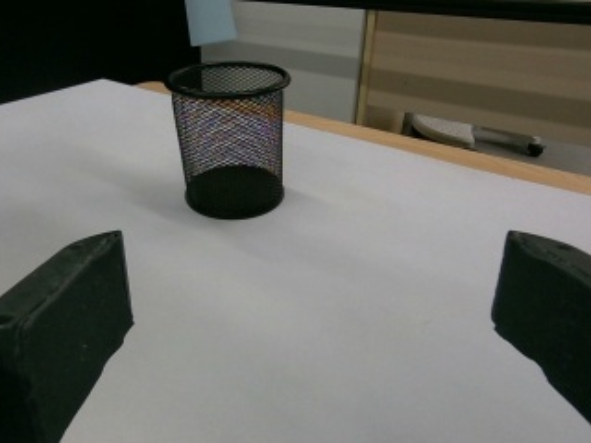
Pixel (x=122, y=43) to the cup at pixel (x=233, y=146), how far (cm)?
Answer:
roughly 119.4 centimeters
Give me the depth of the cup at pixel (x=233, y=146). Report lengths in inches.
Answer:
Its depth is about 10.9 inches.
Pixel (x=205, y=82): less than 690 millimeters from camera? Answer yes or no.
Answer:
Yes.
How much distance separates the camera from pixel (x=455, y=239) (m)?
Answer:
Roughly 0.295 meters.
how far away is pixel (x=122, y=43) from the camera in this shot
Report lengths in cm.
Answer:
Around 123.3 centimeters.
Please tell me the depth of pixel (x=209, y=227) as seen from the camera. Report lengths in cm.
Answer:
The camera is 29.6 centimeters from pixel (x=209, y=227).
